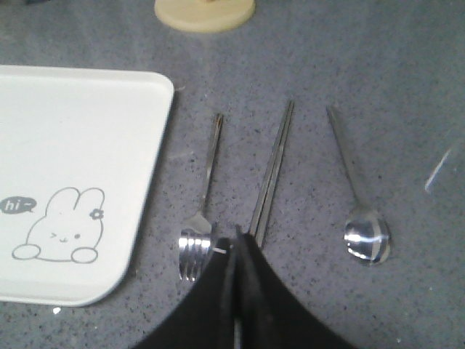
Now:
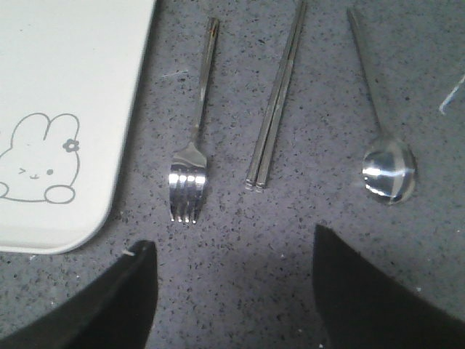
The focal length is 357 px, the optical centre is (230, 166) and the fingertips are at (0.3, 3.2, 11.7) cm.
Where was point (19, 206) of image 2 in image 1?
[48, 265]
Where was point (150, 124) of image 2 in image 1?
[164, 196]
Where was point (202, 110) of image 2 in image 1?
[208, 185]
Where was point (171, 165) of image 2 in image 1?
[181, 230]
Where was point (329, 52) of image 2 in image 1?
[313, 140]
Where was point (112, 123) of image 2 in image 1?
[133, 195]
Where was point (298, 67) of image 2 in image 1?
[287, 152]
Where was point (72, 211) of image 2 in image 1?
[94, 270]
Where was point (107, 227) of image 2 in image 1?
[123, 283]
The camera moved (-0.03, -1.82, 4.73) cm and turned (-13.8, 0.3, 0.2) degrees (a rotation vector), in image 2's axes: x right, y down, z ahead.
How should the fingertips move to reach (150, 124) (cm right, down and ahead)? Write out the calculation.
Same point in image 1: (164, 196)
Lens distortion: small
Without the rotation = (164, 196) rotated by (13.8, -0.3, -0.2) degrees = (161, 110)
Disparity in y = 110 - 124 = -14 px
Pixels from centre = 110 - 166 = -56 px
Depth = (focal length * move down - pixels from centre * move ahead) / disparity = (357 * (-1.82) - (-56) * 4.73) / (-14) = (-649.74 - (-264.88)) / (-14) = -384.86 / (-14) = 27.5 cm
Right of the camera = (x - centre x) * depth / focal length = (150 - 230) * 27.5 / 357 = -6.2 cm
Down from the camera = (y - centre y) * depth / focal length = (124 - 166) * 27.5 / 357 = -3.2 cm
From the fingertips = (right, down, depth) - fingertips = (-6.2, -3.2, 27.5) - (0.3, 3.2, 11.7) = (-6.5, -6.4, 15.8) cm
Would the fingertips close on that exact spot? no
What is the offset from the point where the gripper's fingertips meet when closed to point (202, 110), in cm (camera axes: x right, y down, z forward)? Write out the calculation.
Same point in image 1: (208, 185)
Lens distortion: small
Without the rotation = (208, 185) rotated by (13.8, -0.3, -0.2) degrees = (206, 98)
Disparity in y = 98 - 110 = -12 px
Pixels from centre = 98 - 166 = -68 px
Depth = (focal length * move down - pixels from centre * move ahead) / disparity = (357 * (-1.82) - (-68) * 4.73) / (-12) = (-649.74 - (-321.64)) / (-12) = -328.1 / (-12) = 27.3 cm
Right of the camera = (x - centre x) * depth / focal length = (202 - 230) * 27.3 / 357 = -2.1 cm
Down from the camera = (y - centre y) * depth / focal length = (110 - 166) * 27.3 / 357 = -4.3 cm
From the fingertips = (right, down, depth) - fingertips = (-2.1, -4.3, 27.3) - (0.3, 3.2, 11.7) = (-2.4, -7.5, 15.6) cm
Would the fingertips close on that exact spot? no
